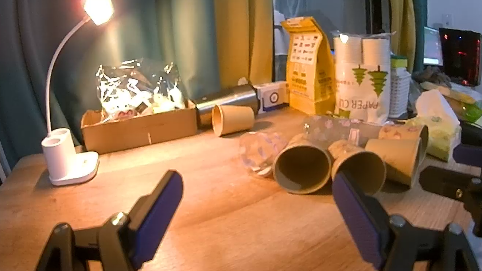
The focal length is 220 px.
**If the robot visits the white desk lamp first and then the plain brown paper cup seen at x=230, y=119, which way does it travel between them, right or left?**
right

**If the photo were rotated 360 degrees, which side would the white desk lamp end up on, right or left?**
left

